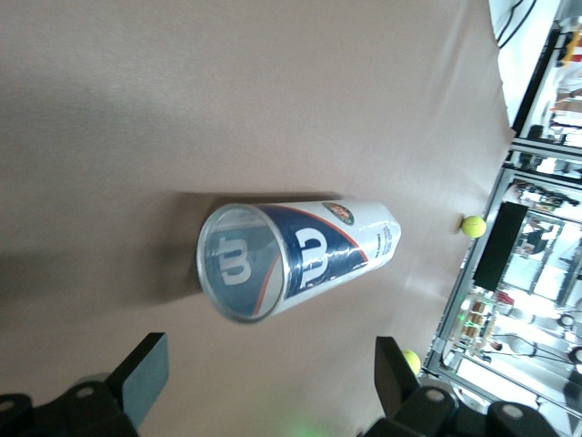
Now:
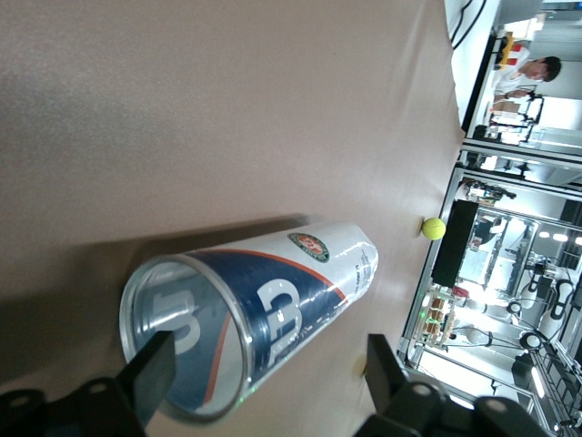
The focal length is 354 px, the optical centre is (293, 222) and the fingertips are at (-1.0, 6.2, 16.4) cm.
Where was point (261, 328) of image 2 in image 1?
[297, 259]
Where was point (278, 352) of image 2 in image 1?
[308, 280]
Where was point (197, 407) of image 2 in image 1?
[247, 315]
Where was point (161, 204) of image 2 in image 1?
[230, 170]
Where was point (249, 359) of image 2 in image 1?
[286, 279]
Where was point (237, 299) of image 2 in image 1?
[283, 237]
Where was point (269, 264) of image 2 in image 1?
[306, 218]
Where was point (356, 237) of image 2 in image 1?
[383, 214]
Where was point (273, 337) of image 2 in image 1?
[304, 267]
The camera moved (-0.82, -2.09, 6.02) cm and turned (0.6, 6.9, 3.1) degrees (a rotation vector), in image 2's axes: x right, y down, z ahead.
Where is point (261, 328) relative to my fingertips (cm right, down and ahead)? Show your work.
Same point in image 1: (297, 259)
Lens distortion: small
With the camera's turn undone = (297, 259) rotated by (-0.6, -6.9, -3.1) degrees = (256, 264)
Shift in y = 264 − 328 = -64 px
Pixels from centre = 264 − 222 = 42 px
Depth = (focal length × move down − pixels from centre × move ahead) ÷ shift = (354 × (-2.09) − 42 × 6.02) ÷ (-64) = (-739.86 − 252.84) ÷ (-64) = -992.7 ÷ (-64) = 15.5 cm
Right of the camera = (x − centre x) × depth ÷ focal length = (261 − 293) × 15.5 ÷ 354 = -1.4 cm
Down from the camera = (y − centre y) × depth ÷ focal length = (328 − 222) × 15.5 ÷ 354 = 4.6 cm
From the fingertips = (right, down, depth) − fingertips = (-1.4, 4.6, 15.5) − (-1.0, 6.2, 16.4) = (-0.4, -1.6, -0.9) cm
Would the fingertips close on that exact spot? maybe
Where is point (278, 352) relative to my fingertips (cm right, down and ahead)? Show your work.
Same point in image 1: (308, 280)
Lens distortion: small
With the camera's turn undone = (308, 280) rotated by (-0.6, -6.9, -3.1) degrees = (269, 284)
Shift in y = 284 − 352 = -68 px
Pixels from centre = 284 − 222 = 62 px
Depth = (focal length × move down − pixels from centre × move ahead) ÷ shift = (354 × (-2.09) − 62 × 6.02) ÷ (-68) = (-739.86 − 373.24) ÷ (-68) = -1113.1 ÷ (-68) = 16.4 cm
Right of the camera = (x − centre x) × depth ÷ focal length = (278 − 293) × 16.4 ÷ 354 = -0.7 cm
Down from the camera = (y − centre y) × depth ÷ focal length = (352 − 222) × 16.4 ÷ 354 = 6.0 cm
From the fingertips = (right, down, depth) − fingertips = (-0.7, 6.0, 16.4) − (-1.0, 6.2, 16.4) = (0.3, -0.2, 0.0) cm
Would the fingertips close on that exact spot? yes
